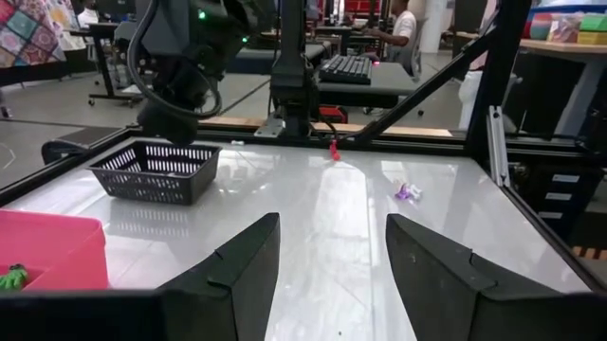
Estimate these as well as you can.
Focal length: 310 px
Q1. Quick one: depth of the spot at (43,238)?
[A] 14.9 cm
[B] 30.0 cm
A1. B

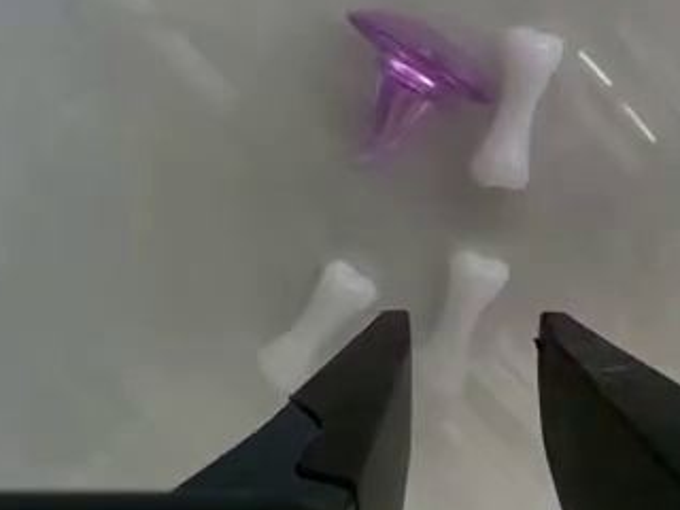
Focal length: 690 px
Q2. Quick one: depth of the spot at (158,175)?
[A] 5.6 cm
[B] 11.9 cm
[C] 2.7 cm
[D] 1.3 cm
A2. B

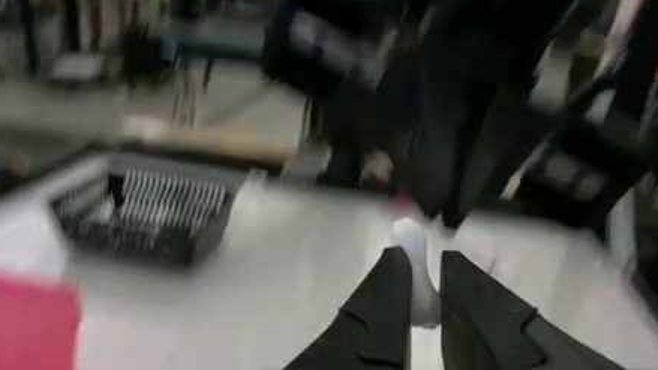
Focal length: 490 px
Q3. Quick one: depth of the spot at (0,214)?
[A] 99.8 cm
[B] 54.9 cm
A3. B

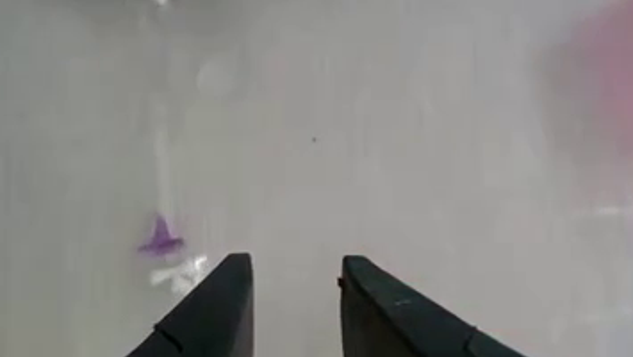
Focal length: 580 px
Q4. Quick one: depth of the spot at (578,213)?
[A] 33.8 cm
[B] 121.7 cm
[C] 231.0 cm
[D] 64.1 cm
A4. A

